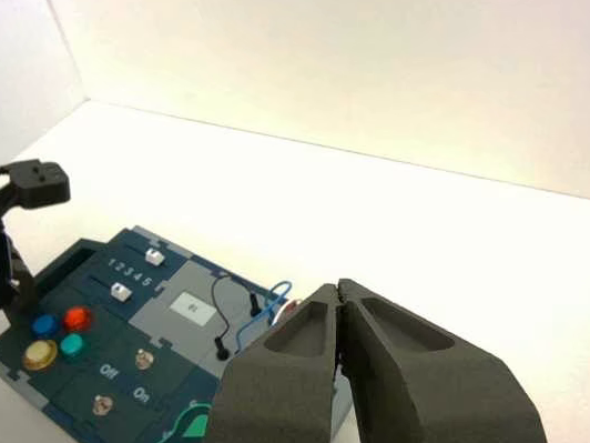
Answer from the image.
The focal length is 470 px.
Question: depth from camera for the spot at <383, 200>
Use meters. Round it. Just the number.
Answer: 0.73

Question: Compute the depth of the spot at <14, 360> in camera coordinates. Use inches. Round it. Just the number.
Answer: 19

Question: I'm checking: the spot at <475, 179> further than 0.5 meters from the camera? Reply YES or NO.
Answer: YES

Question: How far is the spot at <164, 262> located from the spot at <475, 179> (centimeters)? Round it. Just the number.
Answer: 49

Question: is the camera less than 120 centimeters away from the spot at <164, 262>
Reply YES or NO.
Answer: YES

